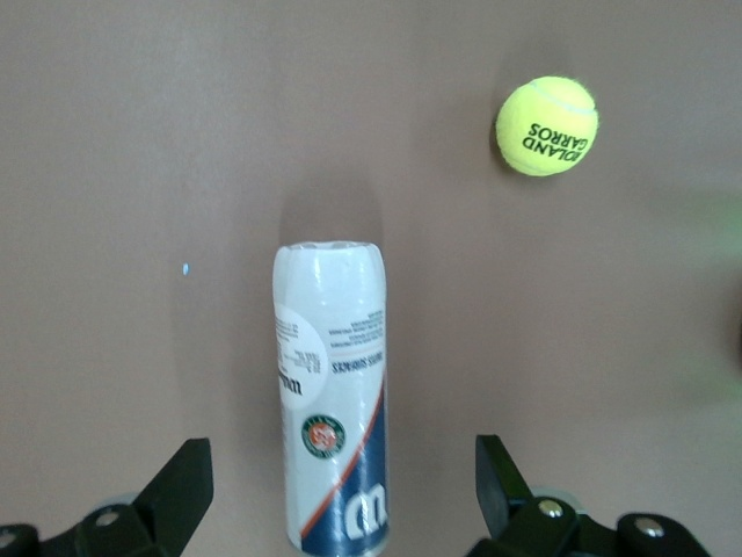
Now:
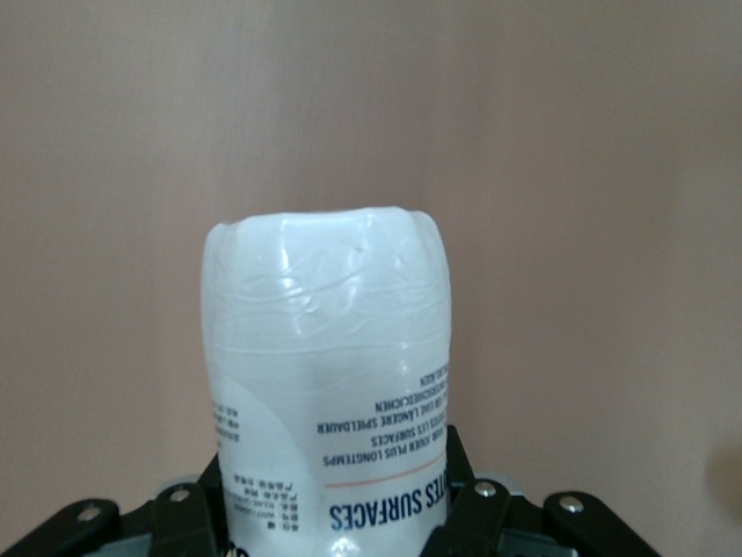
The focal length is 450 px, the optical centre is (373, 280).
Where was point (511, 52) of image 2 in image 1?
[420, 375]
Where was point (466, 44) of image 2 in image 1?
[388, 373]
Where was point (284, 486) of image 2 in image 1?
moved
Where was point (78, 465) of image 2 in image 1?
out of view
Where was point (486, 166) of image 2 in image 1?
[401, 447]
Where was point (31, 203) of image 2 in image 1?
[81, 502]
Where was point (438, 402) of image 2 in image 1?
moved
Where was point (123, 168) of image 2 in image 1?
[147, 474]
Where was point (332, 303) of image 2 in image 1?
moved
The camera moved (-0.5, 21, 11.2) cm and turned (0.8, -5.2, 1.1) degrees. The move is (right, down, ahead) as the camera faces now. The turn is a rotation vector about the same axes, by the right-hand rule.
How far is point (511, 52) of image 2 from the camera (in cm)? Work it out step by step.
Same point in image 1: (420, 375)
Lens distortion: small
Without the rotation = (420, 375) rotated by (-0.8, 5.2, -1.1) degrees = (464, 382)
Shift in y = 382 - 52 = 330 px
Pixels from centre = 382 - 280 = 102 px
Depth = (focal length × move down - pixels from centre × move ahead) / shift = (450 × 21 - 102 × 11.2) / 330 = (9450 - 1142.4) / 330 = 8307.6 / 330 = 25.2 cm
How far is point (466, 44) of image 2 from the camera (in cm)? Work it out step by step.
Same point in image 1: (388, 373)
Lens distortion: small
Without the rotation = (388, 373) rotated by (-0.8, 5.2, -1.1) degrees = (431, 380)
Shift in y = 380 - 44 = 336 px
Pixels from centre = 380 - 280 = 100 px
Depth = (focal length × move down - pixels from centre × move ahead) / shift = (450 × 21 - 100 × 11.2) / 336 = (9450 - 1120) / 336 = 8330 / 336 = 24.8 cm
